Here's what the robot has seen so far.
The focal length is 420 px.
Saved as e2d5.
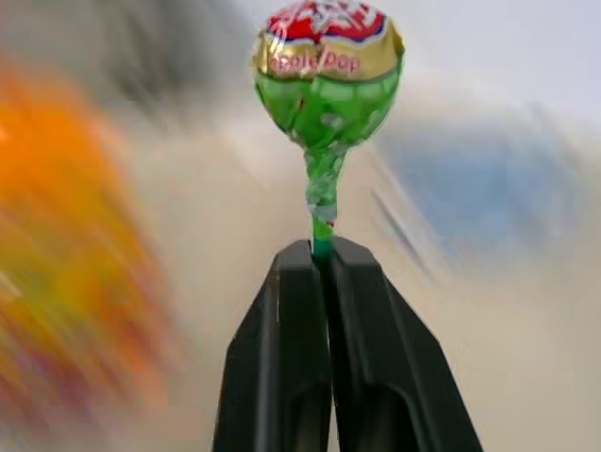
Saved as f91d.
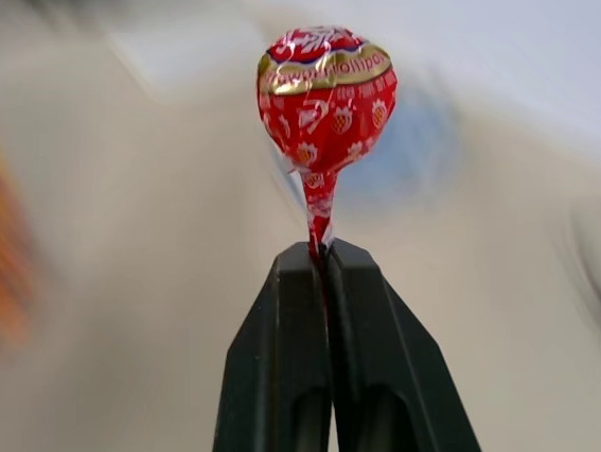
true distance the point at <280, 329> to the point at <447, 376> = 2.6 centimetres.
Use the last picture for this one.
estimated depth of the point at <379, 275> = 7.8 centimetres.
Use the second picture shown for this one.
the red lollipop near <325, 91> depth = 8.0 centimetres.
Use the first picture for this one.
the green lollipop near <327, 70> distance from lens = 7.9 centimetres.
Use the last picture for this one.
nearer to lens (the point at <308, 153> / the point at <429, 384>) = The point at <429, 384>.
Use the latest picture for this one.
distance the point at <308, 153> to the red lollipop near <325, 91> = 1.2 centimetres.
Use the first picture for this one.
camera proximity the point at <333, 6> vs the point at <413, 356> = The point at <413, 356>.
